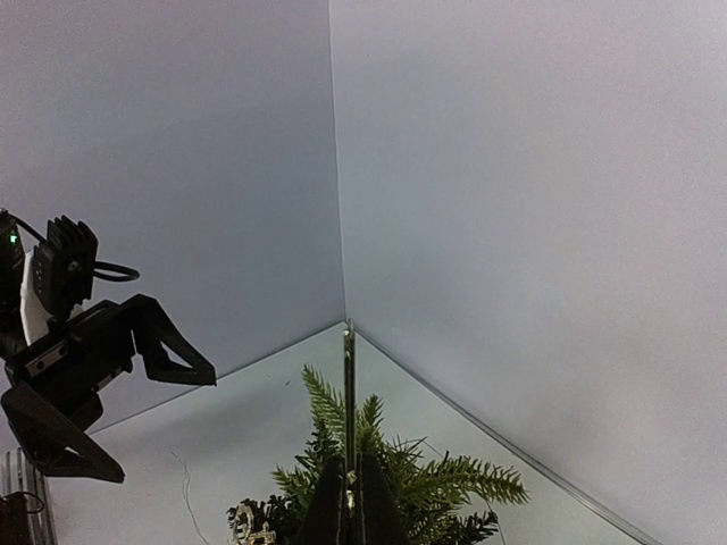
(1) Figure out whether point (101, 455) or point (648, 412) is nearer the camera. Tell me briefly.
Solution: Point (101, 455), I think.
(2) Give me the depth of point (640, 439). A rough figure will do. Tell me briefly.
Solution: Estimated at 379 millimetres.
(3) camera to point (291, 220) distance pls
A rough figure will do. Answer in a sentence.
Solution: It's about 696 millimetres away.
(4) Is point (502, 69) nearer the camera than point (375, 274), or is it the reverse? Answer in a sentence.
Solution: Point (502, 69) is nearer the lens.
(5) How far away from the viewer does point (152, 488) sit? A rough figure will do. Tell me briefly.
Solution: Somewhere near 499 millimetres.
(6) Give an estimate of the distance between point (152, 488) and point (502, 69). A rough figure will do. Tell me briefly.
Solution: Just about 768 millimetres.
